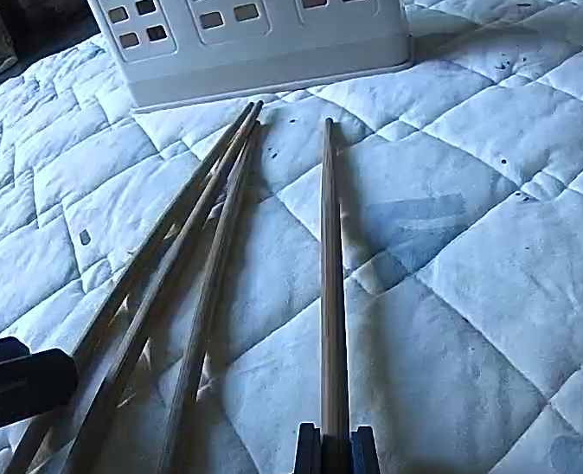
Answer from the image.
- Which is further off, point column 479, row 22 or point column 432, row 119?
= point column 479, row 22
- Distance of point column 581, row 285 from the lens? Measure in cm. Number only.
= 15.0
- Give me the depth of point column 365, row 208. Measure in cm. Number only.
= 20.6
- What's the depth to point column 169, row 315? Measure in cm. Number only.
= 18.8
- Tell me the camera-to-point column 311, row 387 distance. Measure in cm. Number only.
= 15.0
